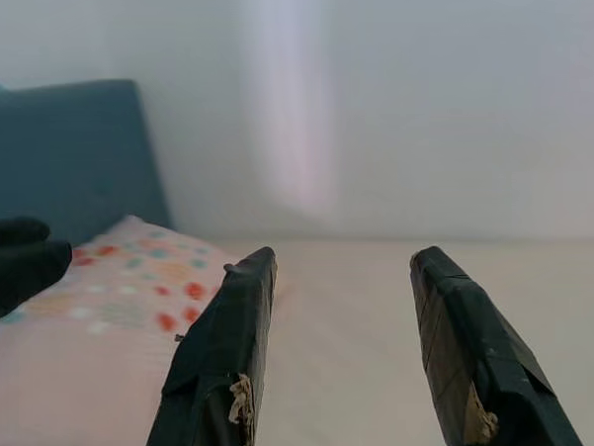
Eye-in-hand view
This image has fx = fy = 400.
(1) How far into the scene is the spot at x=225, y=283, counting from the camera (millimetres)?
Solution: 83
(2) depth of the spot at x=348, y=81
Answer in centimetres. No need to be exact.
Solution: 86
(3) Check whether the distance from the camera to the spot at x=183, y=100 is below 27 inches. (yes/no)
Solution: No
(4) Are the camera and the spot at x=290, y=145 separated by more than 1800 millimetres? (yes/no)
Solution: No
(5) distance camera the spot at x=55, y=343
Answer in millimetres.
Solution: 490
